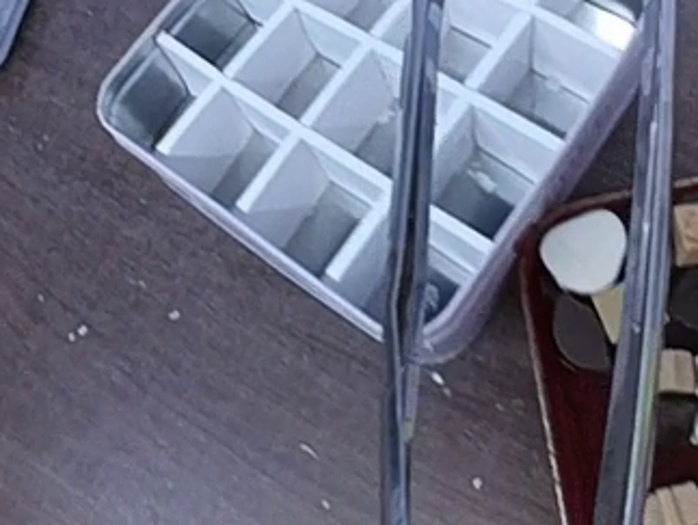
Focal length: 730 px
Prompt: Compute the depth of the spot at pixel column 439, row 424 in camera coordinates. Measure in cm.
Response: It's roughly 28.5 cm from the lens.

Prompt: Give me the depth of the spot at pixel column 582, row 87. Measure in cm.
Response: 28.9 cm.

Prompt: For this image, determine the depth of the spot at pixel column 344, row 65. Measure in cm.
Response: Approximately 28.2 cm.

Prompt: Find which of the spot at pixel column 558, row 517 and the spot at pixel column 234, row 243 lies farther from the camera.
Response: The spot at pixel column 234, row 243, by depth.

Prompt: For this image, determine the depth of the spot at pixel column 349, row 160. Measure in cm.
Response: The depth is 26.5 cm.

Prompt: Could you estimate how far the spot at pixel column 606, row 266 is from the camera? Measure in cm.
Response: Estimated at 26.4 cm.

